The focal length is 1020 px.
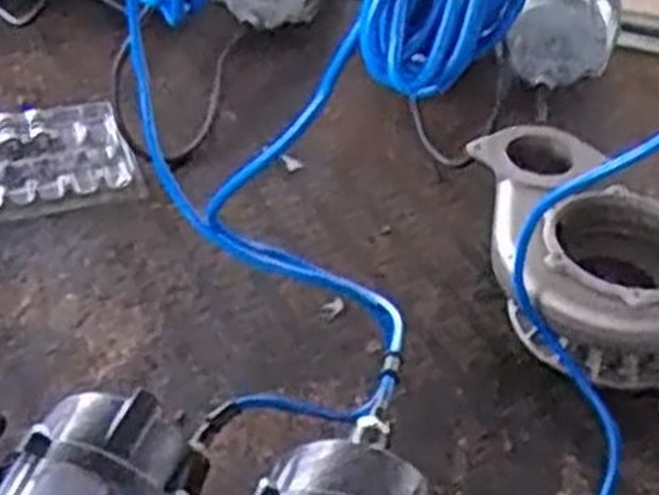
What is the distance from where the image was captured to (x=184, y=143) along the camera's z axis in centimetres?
105.5

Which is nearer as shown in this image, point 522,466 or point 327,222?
point 522,466

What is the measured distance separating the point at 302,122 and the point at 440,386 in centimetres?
32.3

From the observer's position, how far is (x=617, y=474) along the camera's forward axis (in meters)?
0.78

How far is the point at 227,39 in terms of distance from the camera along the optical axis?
1.20m

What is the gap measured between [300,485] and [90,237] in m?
0.41

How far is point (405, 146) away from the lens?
41.82 inches

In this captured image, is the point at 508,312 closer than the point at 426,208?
Yes

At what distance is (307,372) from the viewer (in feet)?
2.79

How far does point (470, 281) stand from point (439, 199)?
0.12 meters

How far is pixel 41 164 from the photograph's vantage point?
99.7 centimetres

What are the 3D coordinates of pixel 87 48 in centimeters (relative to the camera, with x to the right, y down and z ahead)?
(-27.9, -23.0, 116.6)

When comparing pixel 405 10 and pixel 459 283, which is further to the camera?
pixel 459 283

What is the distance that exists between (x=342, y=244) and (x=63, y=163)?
0.29 meters

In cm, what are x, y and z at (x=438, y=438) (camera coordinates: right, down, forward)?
(8.4, 14.7, 78.9)

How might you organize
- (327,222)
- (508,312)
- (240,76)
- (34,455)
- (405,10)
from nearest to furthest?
(405,10) < (34,455) < (508,312) < (327,222) < (240,76)

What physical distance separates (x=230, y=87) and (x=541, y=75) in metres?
0.35

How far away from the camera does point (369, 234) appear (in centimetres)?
97.5

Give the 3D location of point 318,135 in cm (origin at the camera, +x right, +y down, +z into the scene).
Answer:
(-1.1, -11.9, 107.8)

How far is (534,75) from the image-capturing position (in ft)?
3.72

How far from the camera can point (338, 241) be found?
97.1 cm

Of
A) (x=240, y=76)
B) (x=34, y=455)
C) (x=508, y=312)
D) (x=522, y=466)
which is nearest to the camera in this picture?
(x=34, y=455)

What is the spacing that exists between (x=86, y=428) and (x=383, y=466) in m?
0.19
